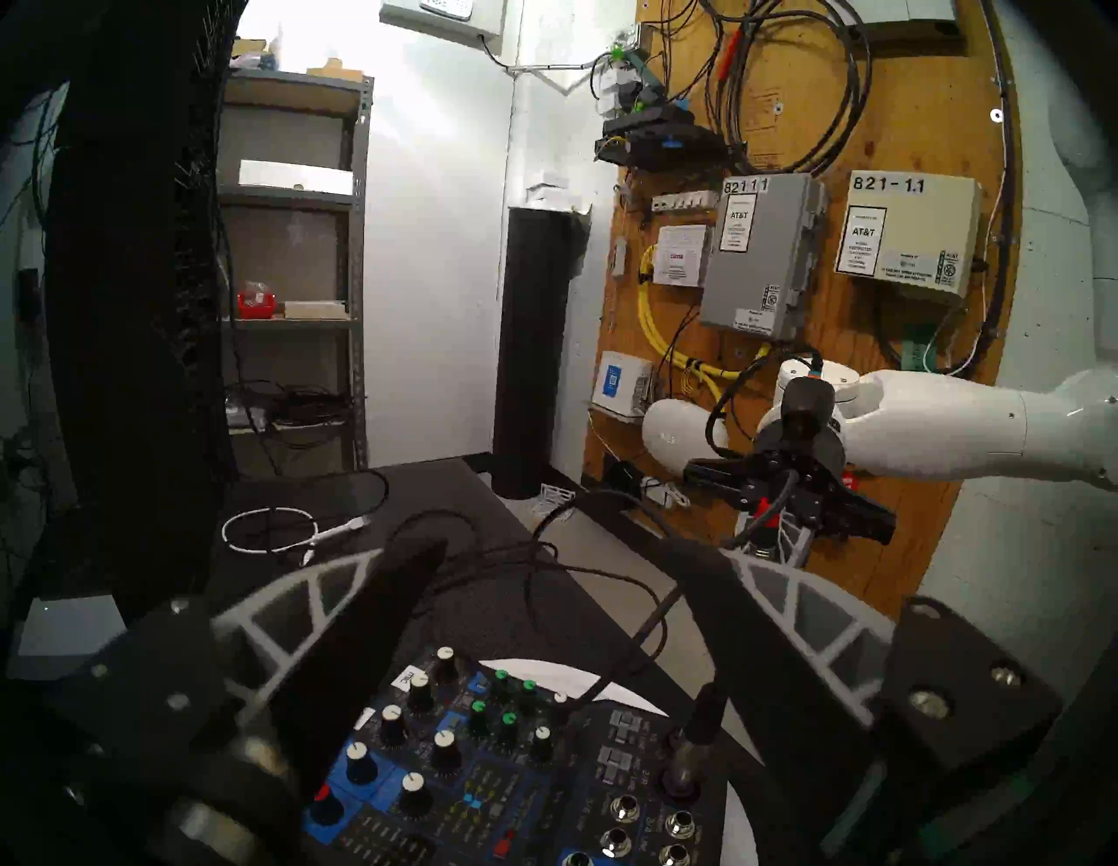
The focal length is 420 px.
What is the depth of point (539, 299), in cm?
168.3
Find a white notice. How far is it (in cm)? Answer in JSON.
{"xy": [863, 230], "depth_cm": 74.9}
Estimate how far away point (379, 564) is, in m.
0.093
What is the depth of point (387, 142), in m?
1.435
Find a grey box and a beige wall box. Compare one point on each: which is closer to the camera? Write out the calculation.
Grey box: at (762, 251), depth ≈ 92.0 cm
Beige wall box: at (910, 227), depth ≈ 67.3 cm
Depths: 67.3 < 92.0
Closer to the camera: beige wall box
